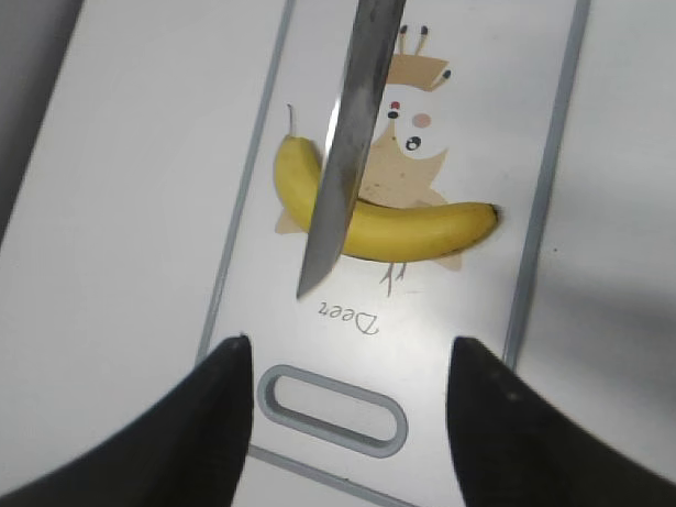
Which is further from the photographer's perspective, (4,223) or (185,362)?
(4,223)

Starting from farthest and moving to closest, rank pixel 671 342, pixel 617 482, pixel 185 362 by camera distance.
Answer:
pixel 185 362 > pixel 671 342 > pixel 617 482

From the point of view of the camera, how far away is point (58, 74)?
55.8 centimetres

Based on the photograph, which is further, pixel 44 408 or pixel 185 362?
pixel 44 408

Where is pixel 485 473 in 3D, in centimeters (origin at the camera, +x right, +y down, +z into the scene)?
(2.5, 3.8, 9.5)

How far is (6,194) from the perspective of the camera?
546mm

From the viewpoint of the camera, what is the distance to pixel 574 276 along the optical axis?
1.125 ft

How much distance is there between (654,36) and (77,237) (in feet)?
1.541

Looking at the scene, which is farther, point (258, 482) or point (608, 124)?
point (258, 482)

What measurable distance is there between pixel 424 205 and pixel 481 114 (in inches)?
2.85

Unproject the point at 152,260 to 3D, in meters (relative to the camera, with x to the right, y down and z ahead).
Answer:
(-0.155, 0.005, 0.452)

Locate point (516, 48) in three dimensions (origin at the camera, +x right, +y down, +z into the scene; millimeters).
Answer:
(121, -139, 365)

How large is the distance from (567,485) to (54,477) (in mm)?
64

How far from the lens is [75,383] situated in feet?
1.530

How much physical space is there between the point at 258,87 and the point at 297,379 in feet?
0.760

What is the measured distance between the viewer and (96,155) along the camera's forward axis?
48.6 cm

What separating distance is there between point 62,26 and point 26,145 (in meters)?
0.126

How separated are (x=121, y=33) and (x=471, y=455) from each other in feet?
1.661

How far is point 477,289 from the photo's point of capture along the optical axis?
0.358m

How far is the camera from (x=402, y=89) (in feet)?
1.270

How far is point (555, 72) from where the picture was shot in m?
0.356

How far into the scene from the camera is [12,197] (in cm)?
55.2

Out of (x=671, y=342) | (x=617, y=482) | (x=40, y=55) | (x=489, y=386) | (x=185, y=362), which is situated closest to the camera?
(x=617, y=482)
